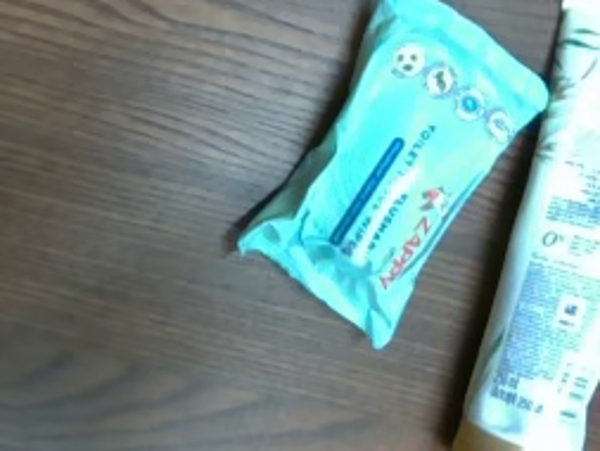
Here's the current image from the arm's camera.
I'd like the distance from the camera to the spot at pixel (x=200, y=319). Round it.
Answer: 0.34 metres.
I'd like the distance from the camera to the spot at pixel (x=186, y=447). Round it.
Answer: 0.35 metres.
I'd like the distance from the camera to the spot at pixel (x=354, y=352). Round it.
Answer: 0.36 metres.
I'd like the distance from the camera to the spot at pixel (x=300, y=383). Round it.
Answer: 0.36 metres.
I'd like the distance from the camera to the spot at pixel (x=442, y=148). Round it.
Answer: 0.32 metres.
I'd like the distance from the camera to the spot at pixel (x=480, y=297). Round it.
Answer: 0.37 metres.
